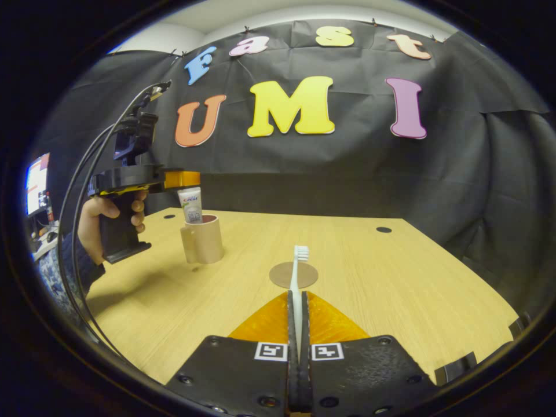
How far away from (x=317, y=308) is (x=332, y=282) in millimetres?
220

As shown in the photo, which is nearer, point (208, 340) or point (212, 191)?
point (208, 340)

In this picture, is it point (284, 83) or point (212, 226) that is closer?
point (212, 226)

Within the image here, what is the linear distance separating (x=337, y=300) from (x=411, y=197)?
568 millimetres

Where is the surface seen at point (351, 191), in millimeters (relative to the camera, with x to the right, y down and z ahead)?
(272, -74, 651)

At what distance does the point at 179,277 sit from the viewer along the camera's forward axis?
1.027 feet

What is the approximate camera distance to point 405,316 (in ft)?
0.587

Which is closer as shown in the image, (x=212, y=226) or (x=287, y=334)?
(x=287, y=334)

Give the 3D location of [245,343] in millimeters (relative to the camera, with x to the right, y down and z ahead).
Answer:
(-18, 71, 64)

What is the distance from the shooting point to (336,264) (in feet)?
1.196

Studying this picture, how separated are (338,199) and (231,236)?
1.362 ft

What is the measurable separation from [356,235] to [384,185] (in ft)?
0.859

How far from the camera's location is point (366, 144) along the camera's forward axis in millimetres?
565

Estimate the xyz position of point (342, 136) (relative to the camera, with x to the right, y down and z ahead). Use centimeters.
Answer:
(22.6, -29.9, 59.6)

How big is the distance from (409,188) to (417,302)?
52.3cm

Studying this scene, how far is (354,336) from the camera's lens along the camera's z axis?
69mm

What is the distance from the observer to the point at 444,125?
41.5 centimetres

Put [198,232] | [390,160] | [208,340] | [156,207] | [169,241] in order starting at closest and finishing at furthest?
[208,340] < [198,232] < [169,241] < [390,160] < [156,207]

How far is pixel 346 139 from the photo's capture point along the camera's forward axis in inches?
23.29

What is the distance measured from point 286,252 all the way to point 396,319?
0.297m

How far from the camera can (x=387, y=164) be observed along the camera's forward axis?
1.856ft

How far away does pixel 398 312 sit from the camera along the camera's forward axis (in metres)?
0.192

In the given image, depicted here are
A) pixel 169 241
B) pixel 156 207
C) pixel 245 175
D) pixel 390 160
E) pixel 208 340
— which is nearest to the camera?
pixel 208 340
